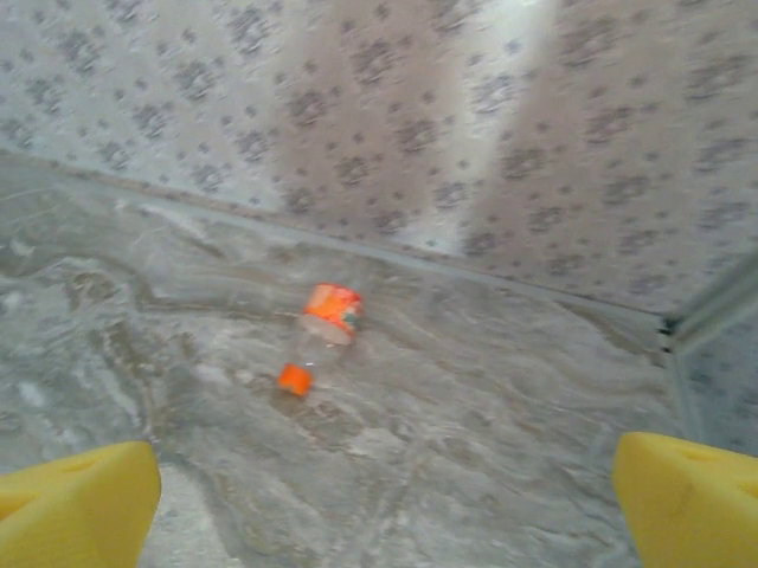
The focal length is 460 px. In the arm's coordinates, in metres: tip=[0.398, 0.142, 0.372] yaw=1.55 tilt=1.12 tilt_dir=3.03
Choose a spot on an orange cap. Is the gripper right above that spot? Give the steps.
Orange cap: pixel (296, 379)
Where the gripper would land: below the picture
Offset right in the picture ≈ -0.028 m
Offset up in the picture ≈ 0.174 m
Picture right, in the arm's axes = (cos(yaw), sin(yaw)) = (cos(1.55), sin(1.55)) = (0.021, 1.000)
Picture up, in the arm's axes = (-sin(yaw), cos(yaw)) = (-1.000, 0.021)
Move = offset right * picture right + offset up * picture up = -0.028 * (0.021, 1.000) + 0.174 * (-1.000, 0.021) = (-0.175, -0.024) m
New position = tip + move = (0.398, 0.142) + (-0.175, -0.024) = (0.223, 0.118) m
Length of the move = sqrt((-0.175)^2 + (-0.024)^2) = 0.177 m
Lined up (within 0.02 m)? 0.177 >= 0.02, so no
